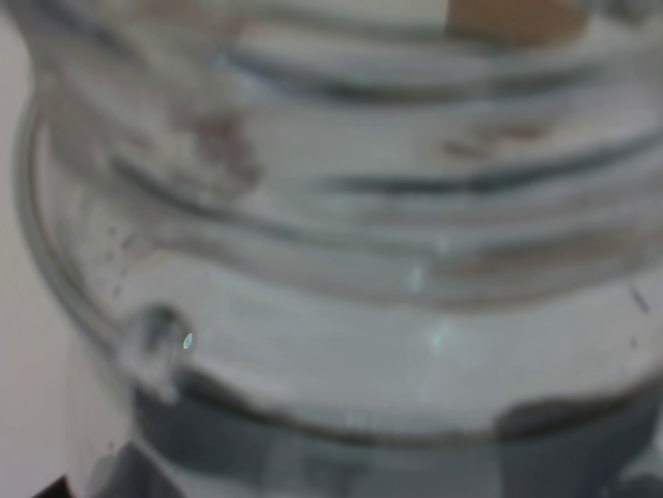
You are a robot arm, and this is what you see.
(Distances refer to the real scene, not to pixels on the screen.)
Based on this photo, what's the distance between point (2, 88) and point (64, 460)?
187 mm
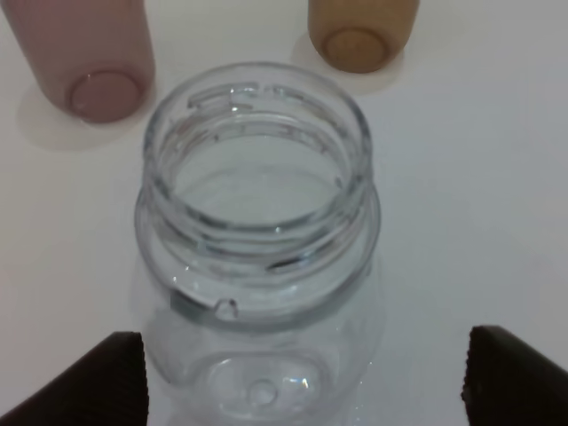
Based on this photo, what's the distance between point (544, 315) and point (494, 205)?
64 mm
